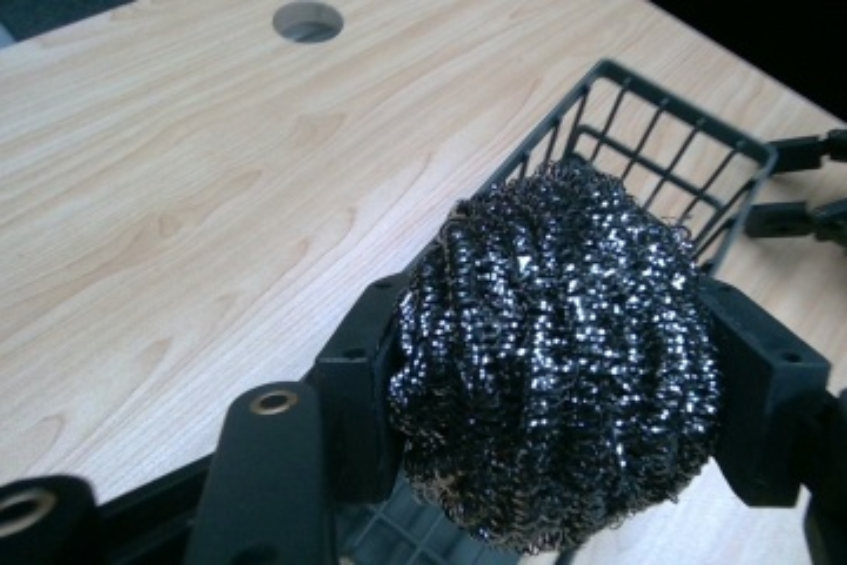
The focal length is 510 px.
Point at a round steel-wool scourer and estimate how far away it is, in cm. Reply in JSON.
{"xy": [556, 382], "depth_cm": 7.2}
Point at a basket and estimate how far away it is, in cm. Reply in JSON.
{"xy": [401, 528], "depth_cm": 19.5}
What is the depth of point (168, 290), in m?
0.260
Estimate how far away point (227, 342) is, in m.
0.252
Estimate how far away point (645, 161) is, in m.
0.268
